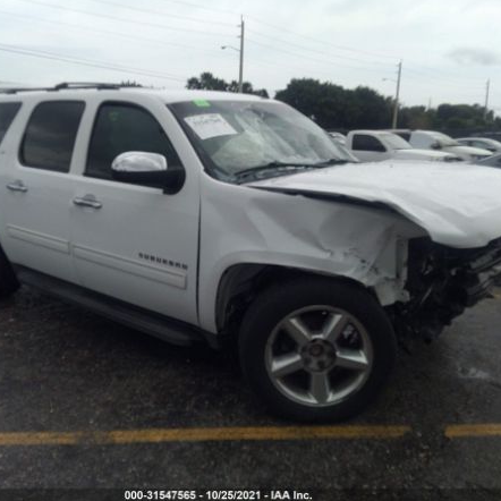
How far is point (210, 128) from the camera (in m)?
3.139
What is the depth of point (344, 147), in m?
3.928
